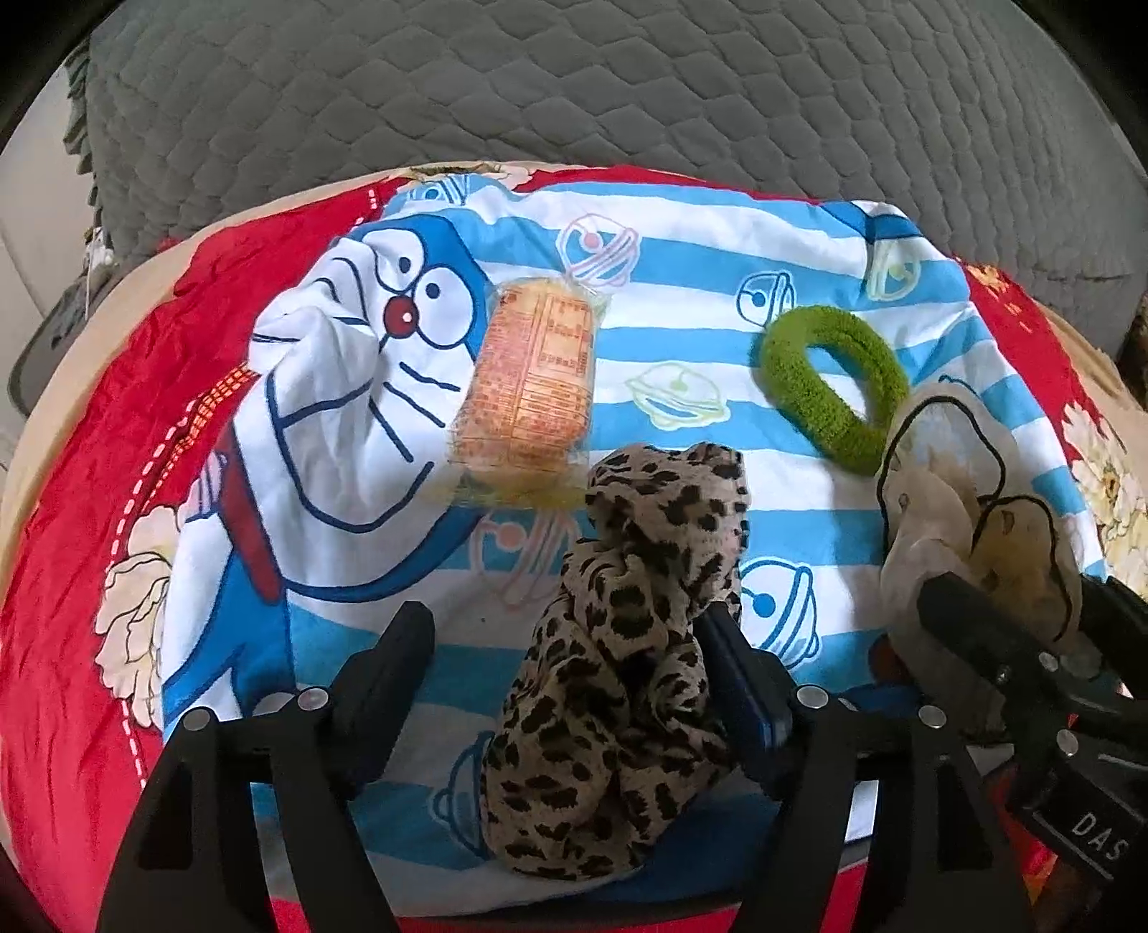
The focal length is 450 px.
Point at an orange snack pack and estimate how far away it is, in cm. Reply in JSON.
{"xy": [531, 387], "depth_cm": 13.5}
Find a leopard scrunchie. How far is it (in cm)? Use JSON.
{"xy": [632, 646], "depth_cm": 8.2}
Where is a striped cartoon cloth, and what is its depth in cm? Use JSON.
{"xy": [717, 237], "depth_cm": 16.7}
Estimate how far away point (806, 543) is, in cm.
13.6
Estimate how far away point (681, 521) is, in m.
0.086
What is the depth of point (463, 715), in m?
0.106
